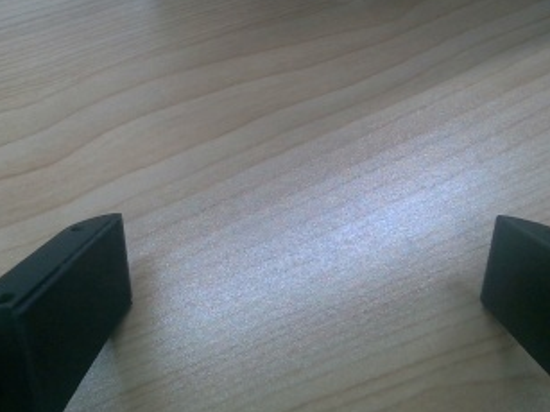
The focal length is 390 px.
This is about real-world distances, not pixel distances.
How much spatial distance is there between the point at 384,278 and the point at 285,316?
3.4 centimetres

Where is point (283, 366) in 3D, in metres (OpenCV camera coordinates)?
(0.003, 0.046, 0.111)

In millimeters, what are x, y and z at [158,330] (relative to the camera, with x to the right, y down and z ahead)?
(-35, 37, 115)

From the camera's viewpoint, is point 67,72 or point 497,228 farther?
point 67,72

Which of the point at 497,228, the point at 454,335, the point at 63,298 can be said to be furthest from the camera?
the point at 454,335

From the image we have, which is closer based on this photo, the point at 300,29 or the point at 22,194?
the point at 22,194

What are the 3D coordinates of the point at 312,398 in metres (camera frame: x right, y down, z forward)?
(0.010, 0.053, 0.107)

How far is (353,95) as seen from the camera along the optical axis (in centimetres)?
16.0

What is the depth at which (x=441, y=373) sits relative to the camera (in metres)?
0.111

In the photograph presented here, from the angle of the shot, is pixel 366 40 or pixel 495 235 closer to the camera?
pixel 495 235

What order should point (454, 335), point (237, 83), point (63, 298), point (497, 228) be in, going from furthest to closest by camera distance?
point (237, 83) > point (454, 335) > point (497, 228) > point (63, 298)

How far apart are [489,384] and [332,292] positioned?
0.050m

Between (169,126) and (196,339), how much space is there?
8.1 cm

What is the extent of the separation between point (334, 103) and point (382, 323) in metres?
0.088

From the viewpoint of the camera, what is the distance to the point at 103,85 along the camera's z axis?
160mm

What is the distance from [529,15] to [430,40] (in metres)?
0.055

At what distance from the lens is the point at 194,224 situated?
0.431ft

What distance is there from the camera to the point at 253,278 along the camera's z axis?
12.3cm

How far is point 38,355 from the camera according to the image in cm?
6.1

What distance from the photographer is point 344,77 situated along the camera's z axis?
0.540ft

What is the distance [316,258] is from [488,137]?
0.086 m

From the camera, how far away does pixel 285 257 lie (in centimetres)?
12.7

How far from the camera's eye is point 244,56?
6.68 inches
